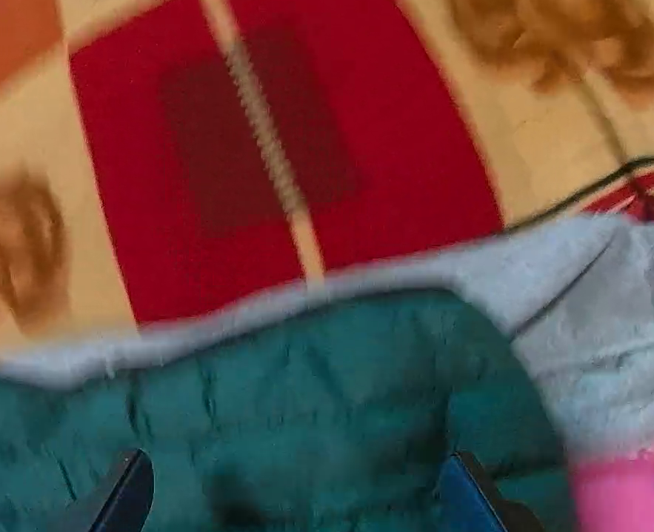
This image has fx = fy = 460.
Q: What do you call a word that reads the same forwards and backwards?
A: A palindrome
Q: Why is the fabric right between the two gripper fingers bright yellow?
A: It isn't yellow; the fabric there is dark green.
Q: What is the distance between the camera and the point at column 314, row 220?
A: About 31.2 centimetres
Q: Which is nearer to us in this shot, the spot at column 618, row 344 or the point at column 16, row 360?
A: The spot at column 618, row 344
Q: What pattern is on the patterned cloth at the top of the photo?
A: Red and tan blocks with brown flower-like shapes
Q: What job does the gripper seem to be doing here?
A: Handling clothes or fabric
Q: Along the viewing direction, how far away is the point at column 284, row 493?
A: About 15.7 centimetres
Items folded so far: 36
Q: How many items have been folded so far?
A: 36 items
